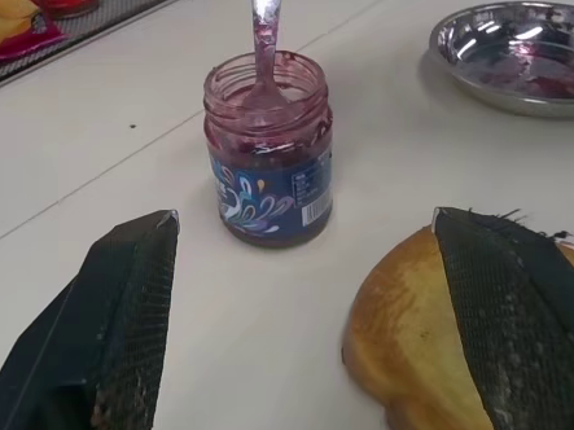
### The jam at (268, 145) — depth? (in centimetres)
20.3 centimeters

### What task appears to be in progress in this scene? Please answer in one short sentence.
The robot appears to be preparing to spread jam on a piece of bread.

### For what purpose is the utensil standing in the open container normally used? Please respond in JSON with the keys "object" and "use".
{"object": "spoon", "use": "scooping, stirring or spreading food"}

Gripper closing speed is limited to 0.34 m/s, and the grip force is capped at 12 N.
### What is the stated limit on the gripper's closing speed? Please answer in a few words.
0.34 m/s

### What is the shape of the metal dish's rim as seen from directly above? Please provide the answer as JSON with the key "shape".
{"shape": "round"}

